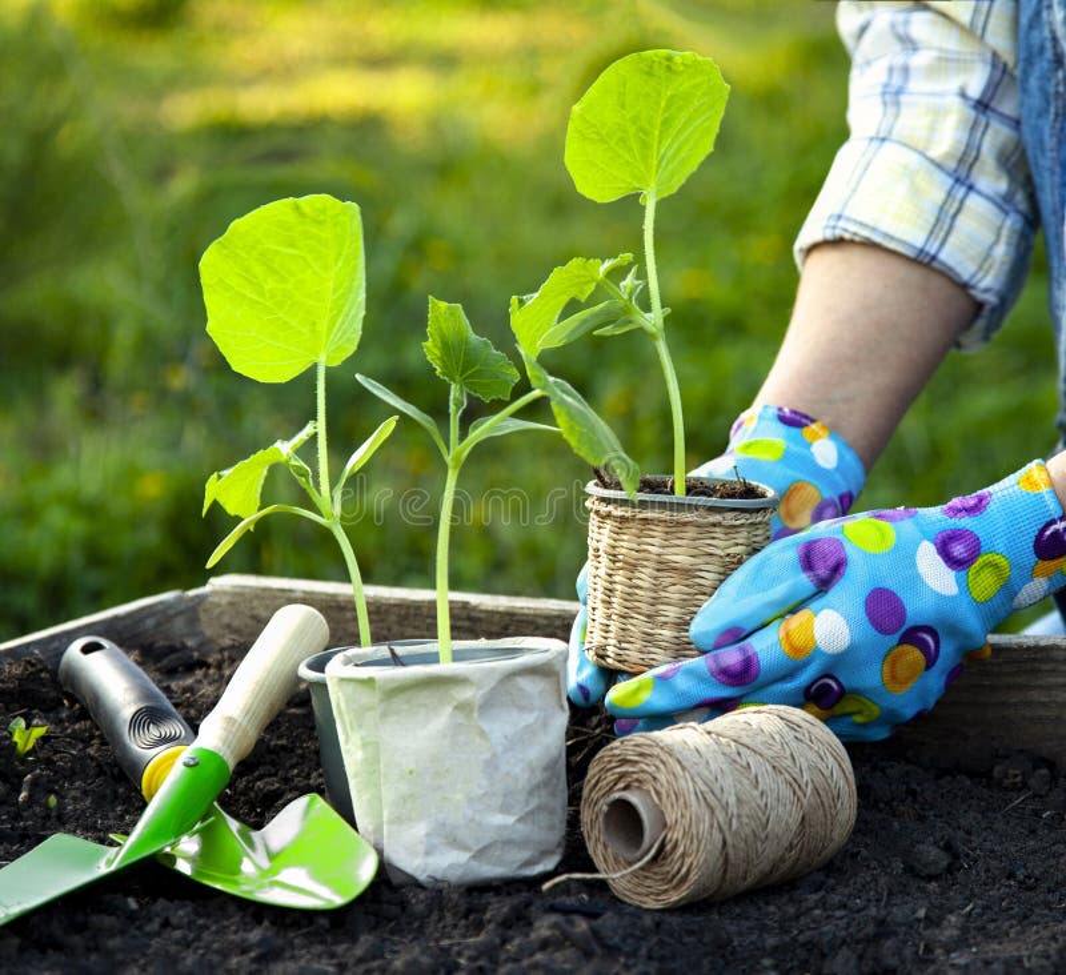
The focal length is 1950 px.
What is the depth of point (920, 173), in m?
0.90
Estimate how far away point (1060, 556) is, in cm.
72.3
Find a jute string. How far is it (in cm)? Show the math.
Position in the image: (716, 806)
Opposite edges: (556, 881), (852, 774)
Apparent size = √((852 - 556)² + (881 - 774)²) = 315 px
Physical size ≈ 10.0 cm
Depth = focal length · physical size / apparent size = 1950 · 10.0 / 315 = 61.9 cm
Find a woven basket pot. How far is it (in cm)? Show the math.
Position in the image: (661, 568)
Opposite edges: (586, 653), (749, 481)
Apparent size = √((749 - 586)² + (653 - 481)²) = 237 px
Physical size ≈ 8.4 cm
Depth = focal length · physical size / apparent size = 1950 · 8.4 / 237 = 69.1 cm
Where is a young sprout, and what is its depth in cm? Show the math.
Position in the image: (280, 338)
Opposite edges: (284, 203), (364, 642)
Apparent size = √((364 - 284)² + (642 - 203)²) = 446 px
Physical size ≈ 15.0 cm
Depth = focal length · physical size / apparent size = 1950 · 15.0 / 446 = 65.6 cm
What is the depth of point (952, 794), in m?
0.73
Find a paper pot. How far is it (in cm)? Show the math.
Position in the image: (456, 758)
Opposite edges: (400, 649), (520, 875)
Apparent size = √((520 - 400)² + (875 - 649)²) = 256 px
Physical size ≈ 8.2 cm
Depth = focal length · physical size / apparent size = 1950 · 8.2 / 256 = 62.5 cm
